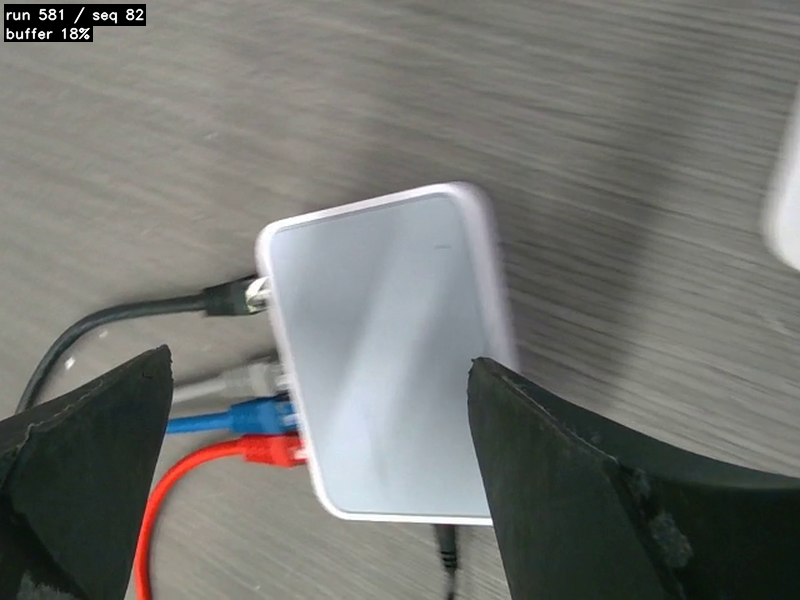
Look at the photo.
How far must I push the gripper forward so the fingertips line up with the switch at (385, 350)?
11 millimeters

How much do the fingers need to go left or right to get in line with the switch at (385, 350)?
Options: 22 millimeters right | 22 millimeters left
22 millimeters right

